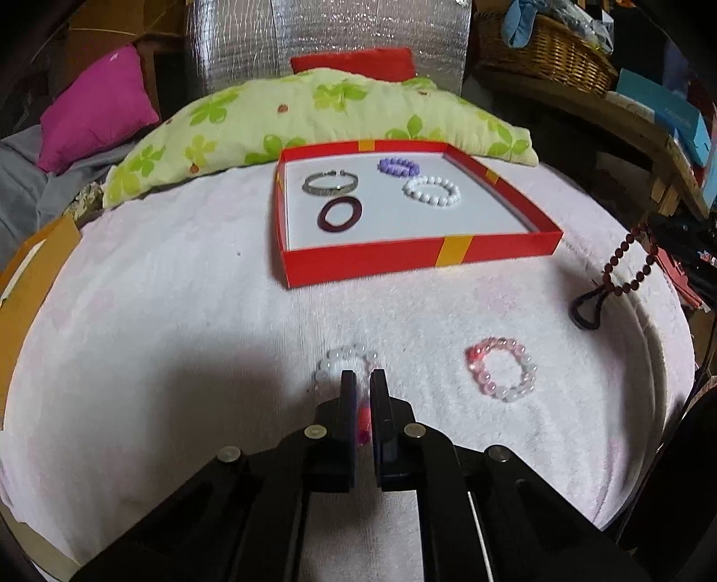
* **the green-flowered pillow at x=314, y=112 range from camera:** 35.9 centimetres
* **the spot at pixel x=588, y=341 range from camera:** 16.4 centimetres
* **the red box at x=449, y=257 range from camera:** 20.4 centimetres
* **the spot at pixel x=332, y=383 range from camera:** 14.9 centimetres
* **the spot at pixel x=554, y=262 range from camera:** 22.6 centimetres
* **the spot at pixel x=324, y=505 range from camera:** 10.8 centimetres
